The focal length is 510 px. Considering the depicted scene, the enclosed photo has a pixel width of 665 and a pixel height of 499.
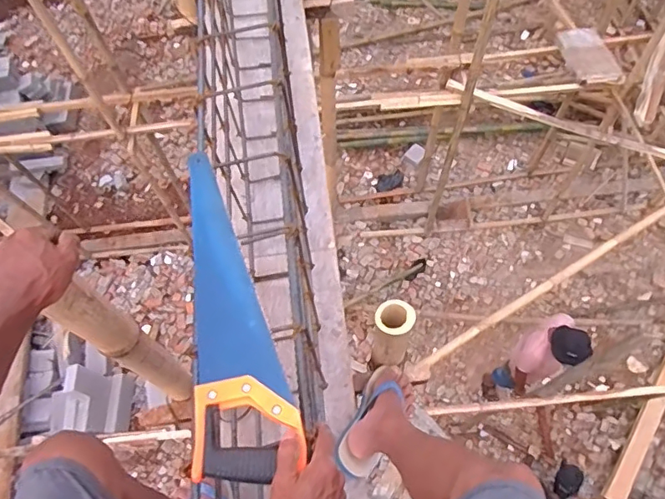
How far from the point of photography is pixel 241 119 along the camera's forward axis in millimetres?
1392

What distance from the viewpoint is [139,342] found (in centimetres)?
81.5

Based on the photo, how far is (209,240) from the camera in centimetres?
66.9

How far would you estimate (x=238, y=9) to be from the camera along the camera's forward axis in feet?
5.44

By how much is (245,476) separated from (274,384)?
10.3 centimetres

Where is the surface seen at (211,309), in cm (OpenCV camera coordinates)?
(-14.8, 7.4, 63.4)

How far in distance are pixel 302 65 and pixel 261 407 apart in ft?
3.96

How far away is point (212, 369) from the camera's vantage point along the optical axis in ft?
1.95

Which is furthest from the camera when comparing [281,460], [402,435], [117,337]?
[402,435]

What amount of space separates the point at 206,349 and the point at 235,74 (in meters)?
1.03

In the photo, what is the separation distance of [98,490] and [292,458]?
243 millimetres

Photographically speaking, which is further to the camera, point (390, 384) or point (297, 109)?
point (297, 109)

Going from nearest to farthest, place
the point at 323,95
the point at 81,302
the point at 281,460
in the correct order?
1. the point at 281,460
2. the point at 81,302
3. the point at 323,95

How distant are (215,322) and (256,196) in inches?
28.77

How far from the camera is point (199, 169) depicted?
706 mm

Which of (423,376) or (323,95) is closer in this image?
(423,376)

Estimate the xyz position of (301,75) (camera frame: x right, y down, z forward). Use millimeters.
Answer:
(-92, -507, 1498)

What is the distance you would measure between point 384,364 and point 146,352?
53.2cm

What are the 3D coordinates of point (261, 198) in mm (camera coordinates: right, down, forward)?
(-183, -131, 1318)

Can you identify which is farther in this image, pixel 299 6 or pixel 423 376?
pixel 299 6

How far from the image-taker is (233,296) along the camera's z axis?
0.64 m

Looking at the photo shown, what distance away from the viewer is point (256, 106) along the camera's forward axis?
1448 millimetres

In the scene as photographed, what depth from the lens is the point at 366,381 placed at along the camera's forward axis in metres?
1.16
